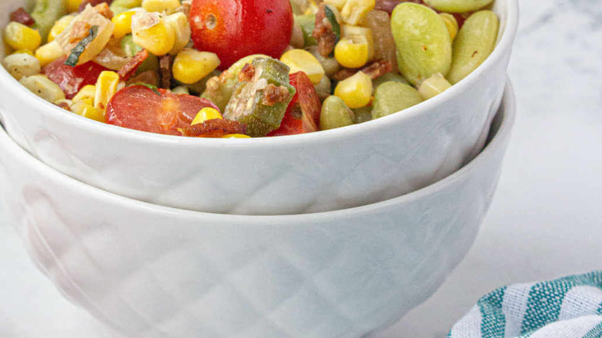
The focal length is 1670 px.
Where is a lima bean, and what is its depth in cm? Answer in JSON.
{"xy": [420, 42], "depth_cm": 40.3}
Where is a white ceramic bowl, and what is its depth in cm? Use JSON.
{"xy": [248, 162], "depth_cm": 35.3}
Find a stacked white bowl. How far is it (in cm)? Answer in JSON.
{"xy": [244, 200], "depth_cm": 36.1}
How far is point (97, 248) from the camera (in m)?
0.373
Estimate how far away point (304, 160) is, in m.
0.355
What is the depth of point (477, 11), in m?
0.409
